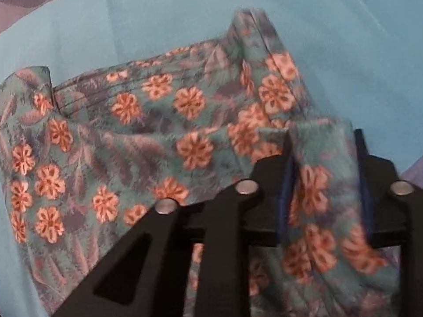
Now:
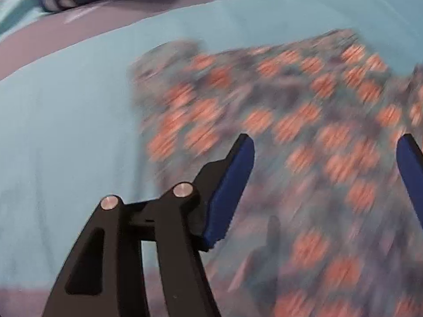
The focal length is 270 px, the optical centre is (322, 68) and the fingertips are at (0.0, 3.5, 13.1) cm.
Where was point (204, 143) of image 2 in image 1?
[52, 233]
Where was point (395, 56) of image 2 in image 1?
[331, 69]
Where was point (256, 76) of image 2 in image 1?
[109, 122]
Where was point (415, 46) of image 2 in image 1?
[371, 44]
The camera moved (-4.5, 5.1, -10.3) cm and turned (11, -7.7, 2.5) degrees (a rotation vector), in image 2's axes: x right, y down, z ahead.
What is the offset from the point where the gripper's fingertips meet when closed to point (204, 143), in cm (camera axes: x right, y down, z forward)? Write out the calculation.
In image 1: (52, 233)
Lens distortion: too large to triangulate
Depth ~ 18.7 cm
Right of the camera ~ -9.0 cm
Down from the camera ~ 5.7 cm
From the fingertips = (right, down, depth) - fingertips = (-9.0, 5.7, 18.7) - (0.0, 3.5, 13.1) = (-9.0, 2.2, 5.6) cm
If I closed now, would that point be between the fingertips? no
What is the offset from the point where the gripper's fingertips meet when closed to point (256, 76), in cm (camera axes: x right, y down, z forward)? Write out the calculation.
In image 1: (109, 122)
Lens distortion: too large to triangulate
Depth ~ 24.2 cm
Right of the camera ~ -6.1 cm
Down from the camera ~ 0.7 cm
From the fingertips = (right, down, depth) - fingertips = (-6.1, 0.7, 24.2) - (0.0, 3.5, 13.1) = (-6.1, -2.8, 11.1) cm
If I closed now, would that point be between the fingertips? no
